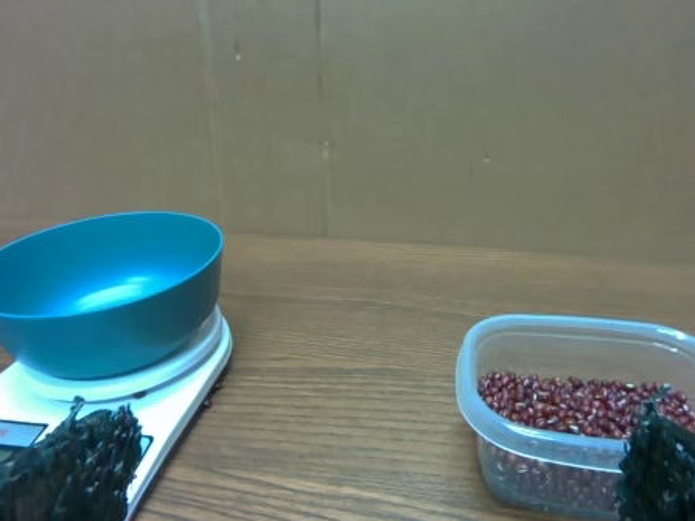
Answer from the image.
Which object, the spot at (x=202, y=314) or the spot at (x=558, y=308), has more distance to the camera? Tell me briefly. The spot at (x=558, y=308), by depth.
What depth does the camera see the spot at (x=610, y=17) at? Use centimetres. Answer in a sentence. The spot at (x=610, y=17) sits about 47.9 cm away.
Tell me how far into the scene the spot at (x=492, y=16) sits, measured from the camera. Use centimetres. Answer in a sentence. I'd say 50.5 cm.
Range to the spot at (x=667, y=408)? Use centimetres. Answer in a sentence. It's roughly 29.9 cm from the lens.
